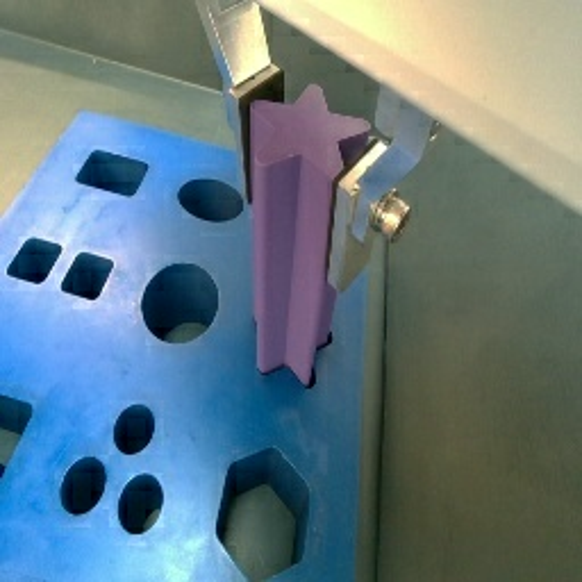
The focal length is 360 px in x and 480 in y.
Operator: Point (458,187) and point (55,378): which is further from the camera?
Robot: point (458,187)
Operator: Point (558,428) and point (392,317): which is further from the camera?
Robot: point (392,317)
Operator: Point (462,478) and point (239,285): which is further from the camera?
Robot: point (239,285)
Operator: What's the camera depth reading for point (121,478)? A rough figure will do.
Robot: 6 inches
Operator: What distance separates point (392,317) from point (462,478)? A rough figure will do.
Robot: 4 inches
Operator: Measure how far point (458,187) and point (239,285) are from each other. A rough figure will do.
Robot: 7 inches
